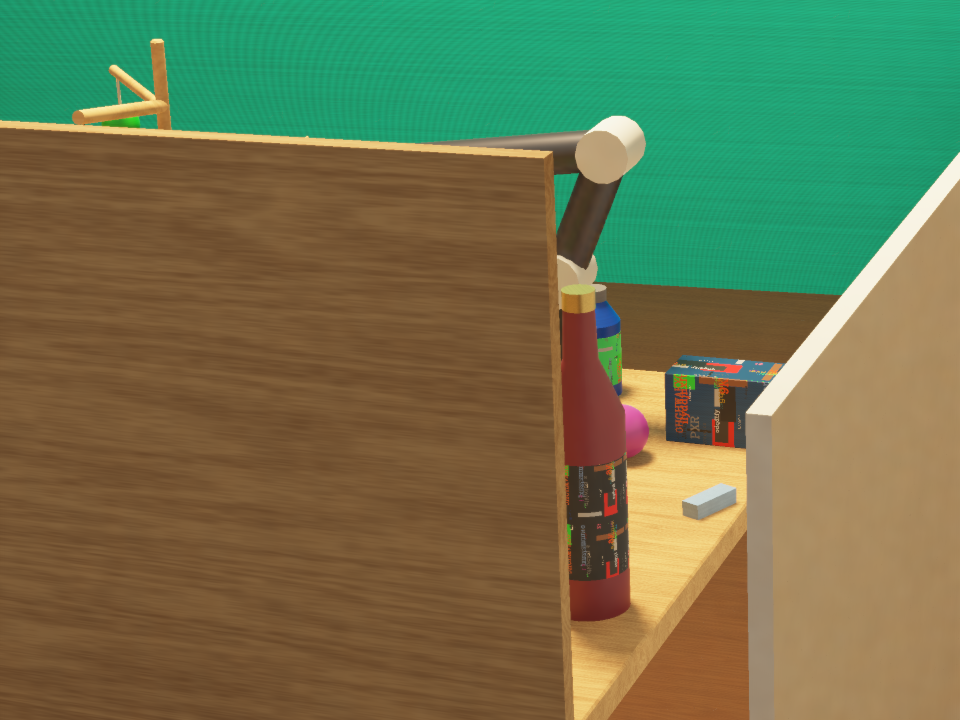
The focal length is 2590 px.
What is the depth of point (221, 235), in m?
2.041
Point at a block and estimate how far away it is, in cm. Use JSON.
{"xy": [709, 501], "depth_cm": 253.7}
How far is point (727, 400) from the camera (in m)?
2.694
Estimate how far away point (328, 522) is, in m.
2.091
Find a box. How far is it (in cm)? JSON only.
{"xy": [713, 398], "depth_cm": 269.9}
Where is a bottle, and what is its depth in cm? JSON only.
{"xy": [593, 468], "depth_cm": 227.5}
